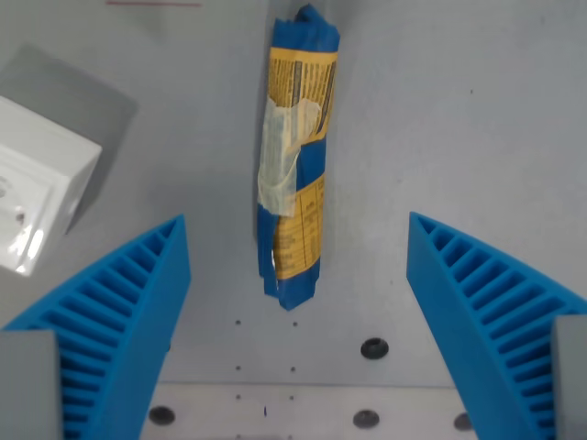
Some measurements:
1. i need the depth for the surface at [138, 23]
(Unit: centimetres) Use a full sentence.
From the lens, the surface at [138, 23] is about 27.4 cm away.
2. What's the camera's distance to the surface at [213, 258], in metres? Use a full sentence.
Relative to the camera, the surface at [213, 258] sits at a depth of 0.332 m.
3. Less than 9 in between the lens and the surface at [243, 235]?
No
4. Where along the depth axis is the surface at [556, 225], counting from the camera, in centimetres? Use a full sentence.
In this image, the depth of the surface at [556, 225] is roughly 32.4 cm.
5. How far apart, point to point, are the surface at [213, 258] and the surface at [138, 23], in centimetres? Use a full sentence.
The estimated distance from the surface at [138, 23] to the surface at [213, 258] is 13.5 cm.
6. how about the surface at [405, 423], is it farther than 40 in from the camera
No
